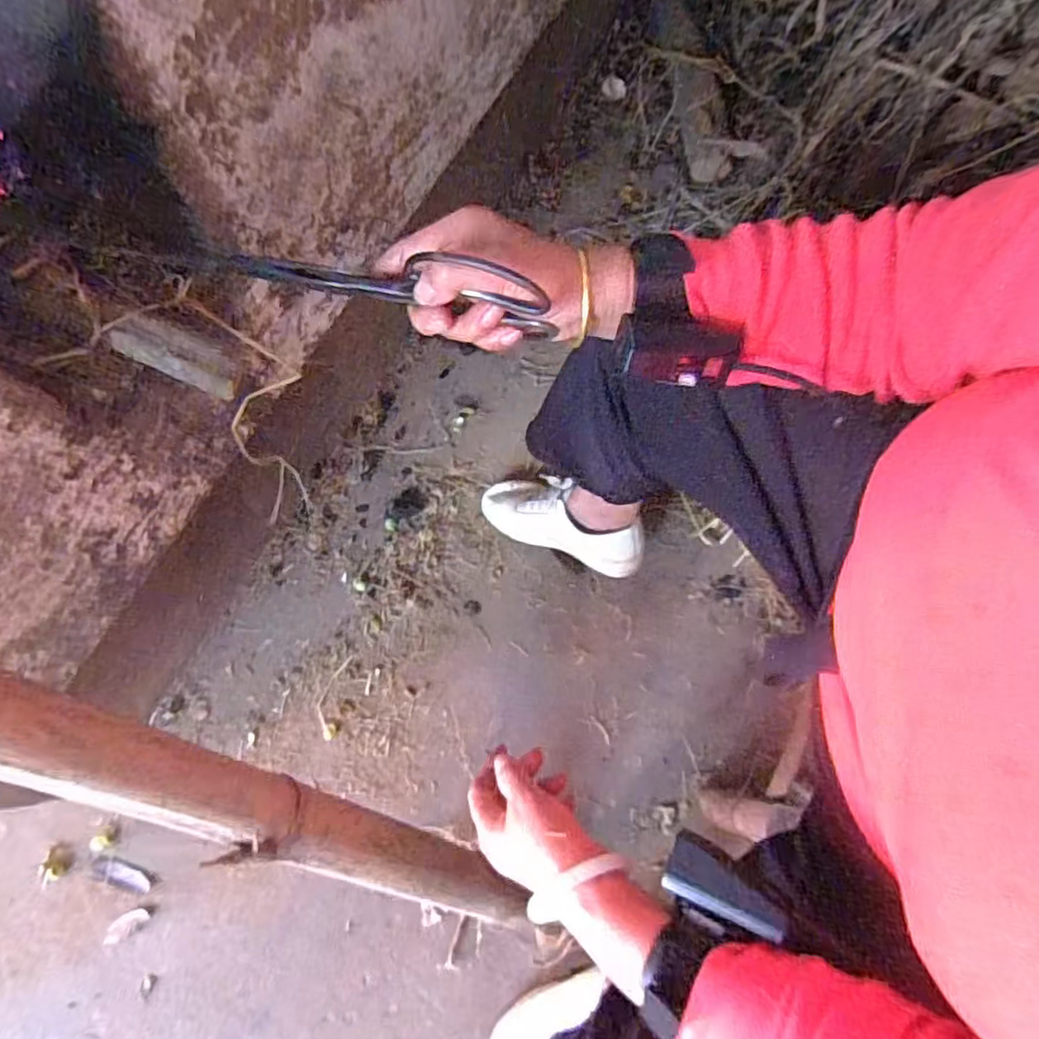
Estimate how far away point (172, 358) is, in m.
0.46
